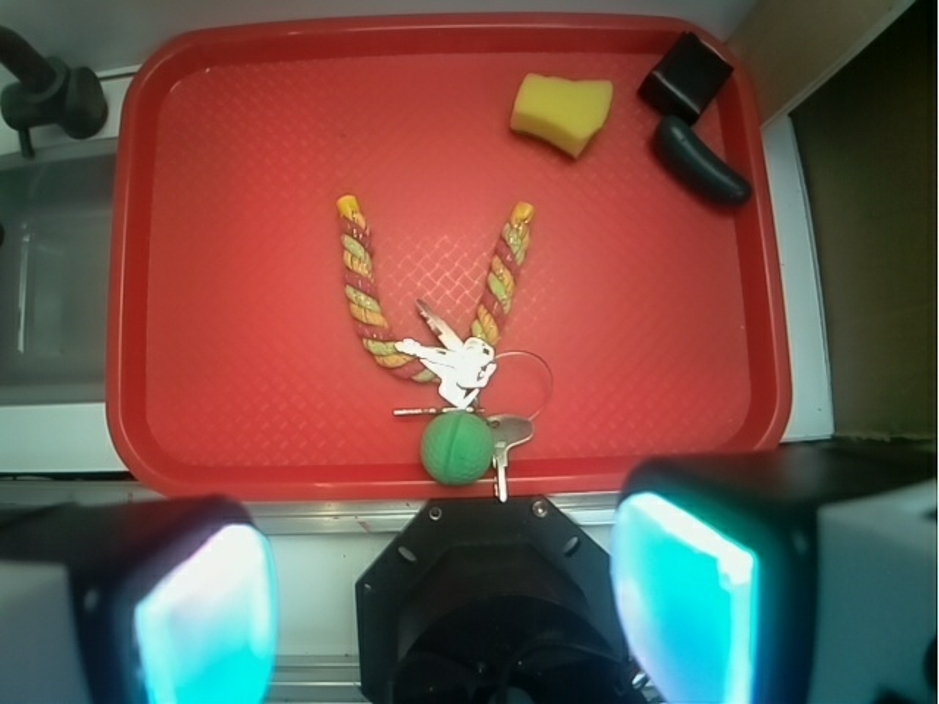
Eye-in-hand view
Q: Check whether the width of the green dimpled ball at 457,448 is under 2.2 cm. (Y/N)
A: N
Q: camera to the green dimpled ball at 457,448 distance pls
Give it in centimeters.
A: 24.9 cm
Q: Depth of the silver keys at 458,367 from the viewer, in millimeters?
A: 275 mm
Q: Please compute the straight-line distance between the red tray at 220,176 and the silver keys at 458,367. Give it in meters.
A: 0.185 m
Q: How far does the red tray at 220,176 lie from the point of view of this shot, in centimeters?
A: 28.8 cm
